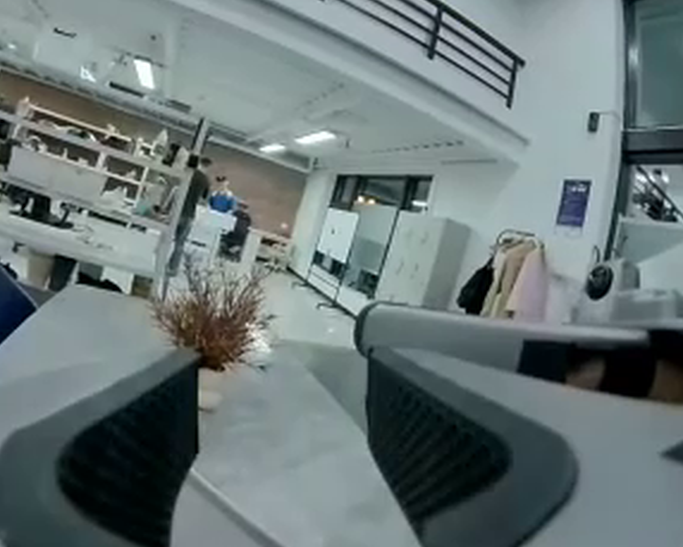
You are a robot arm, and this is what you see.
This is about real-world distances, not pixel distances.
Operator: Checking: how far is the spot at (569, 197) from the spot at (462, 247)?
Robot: about 4.5 feet
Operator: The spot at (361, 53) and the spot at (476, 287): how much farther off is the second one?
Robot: about 2.8 feet
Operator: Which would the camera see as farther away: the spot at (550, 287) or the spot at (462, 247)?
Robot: the spot at (462, 247)
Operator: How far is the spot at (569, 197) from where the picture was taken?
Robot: about 10.7 feet
